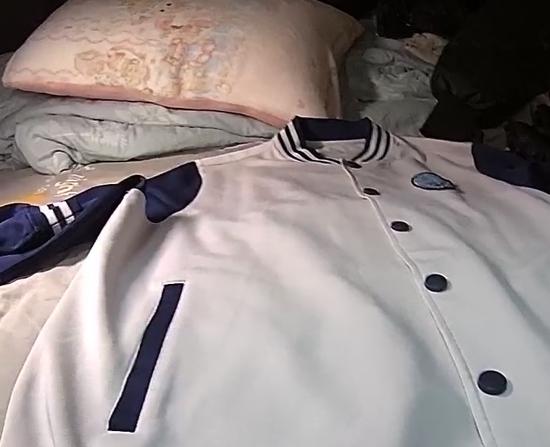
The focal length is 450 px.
### From the camera, how far is the pink pillow at (182, 43)?
(1) 75.3cm (2) 35.0cm
(1) 75.3cm

### At what distance from the camera does the surface at (382, 9) appear?
(1) 93.8cm (2) 138.7cm (3) 42.8cm (4) 63.4cm
(1) 93.8cm

### Does the gap between the lens and the surface at (348, 26) exceed 50cm?
(1) Yes (2) No
(1) Yes

